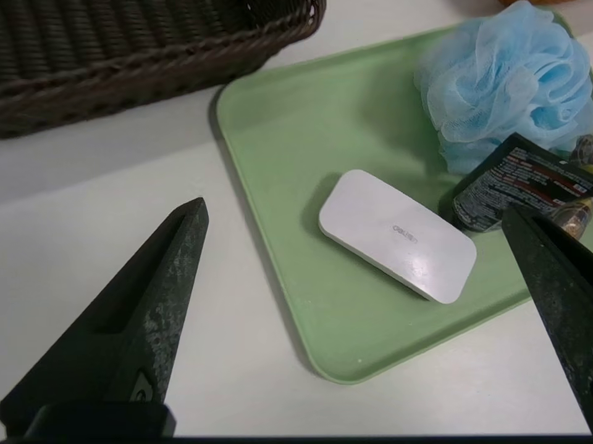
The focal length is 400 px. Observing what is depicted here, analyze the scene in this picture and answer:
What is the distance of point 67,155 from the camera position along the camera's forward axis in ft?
1.080

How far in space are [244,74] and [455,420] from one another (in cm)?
33.8

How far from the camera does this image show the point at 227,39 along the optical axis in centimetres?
25.9

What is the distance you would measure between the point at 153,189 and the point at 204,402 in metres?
0.171

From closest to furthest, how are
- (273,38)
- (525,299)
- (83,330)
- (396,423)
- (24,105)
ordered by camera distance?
(83,330)
(24,105)
(273,38)
(396,423)
(525,299)

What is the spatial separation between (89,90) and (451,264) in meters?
0.278

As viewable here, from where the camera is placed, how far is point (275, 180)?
338 mm

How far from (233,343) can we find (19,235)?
0.590ft

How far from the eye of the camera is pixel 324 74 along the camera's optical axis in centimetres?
36.8

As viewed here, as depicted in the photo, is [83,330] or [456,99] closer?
[83,330]

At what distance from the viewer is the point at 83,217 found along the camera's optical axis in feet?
1.046

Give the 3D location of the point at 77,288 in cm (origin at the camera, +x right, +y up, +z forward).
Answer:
(-16.2, -5.0, 30.6)

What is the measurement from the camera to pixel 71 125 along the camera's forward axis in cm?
33.5

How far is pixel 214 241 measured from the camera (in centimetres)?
32.5

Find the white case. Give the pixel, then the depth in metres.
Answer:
(398,234), 0.307 metres

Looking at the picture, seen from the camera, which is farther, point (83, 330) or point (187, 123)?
point (187, 123)

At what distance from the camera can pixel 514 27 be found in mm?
273

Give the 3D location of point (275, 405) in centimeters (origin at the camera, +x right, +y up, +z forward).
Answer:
(-1.5, -13.9, 30.1)
